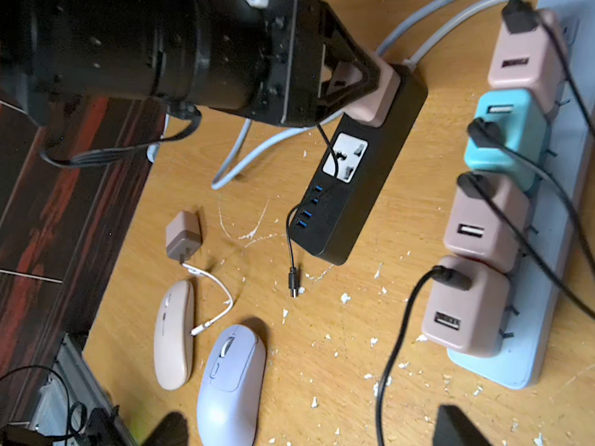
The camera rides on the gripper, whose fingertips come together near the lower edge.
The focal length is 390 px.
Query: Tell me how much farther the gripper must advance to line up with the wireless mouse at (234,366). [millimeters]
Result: 183 mm.
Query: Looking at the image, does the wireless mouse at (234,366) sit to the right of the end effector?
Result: No.
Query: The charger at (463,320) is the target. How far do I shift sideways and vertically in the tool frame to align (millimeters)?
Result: 69 mm to the right; 36 mm down.
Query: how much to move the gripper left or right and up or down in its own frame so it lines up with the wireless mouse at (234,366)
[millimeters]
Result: 64 mm to the left; 178 mm down.
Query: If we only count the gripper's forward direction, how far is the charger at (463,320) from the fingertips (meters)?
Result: 0.079 m.
